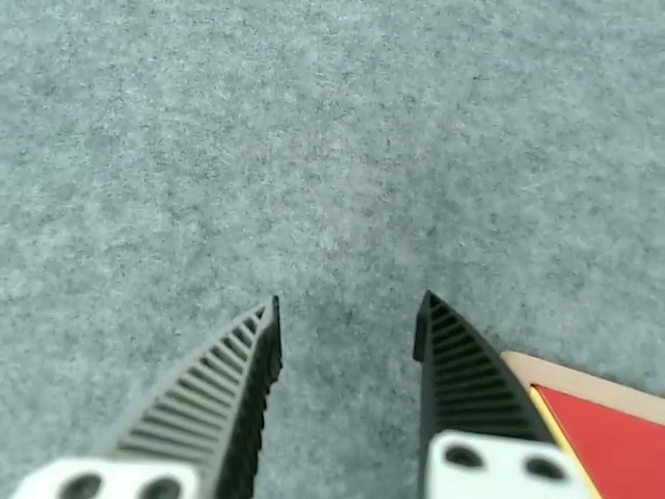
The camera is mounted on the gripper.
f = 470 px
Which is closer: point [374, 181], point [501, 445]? point [501, 445]
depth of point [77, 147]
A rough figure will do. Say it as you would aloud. eighteen centimetres
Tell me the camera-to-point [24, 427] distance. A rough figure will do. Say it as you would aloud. fifteen centimetres
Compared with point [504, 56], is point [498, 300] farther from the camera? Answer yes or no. no
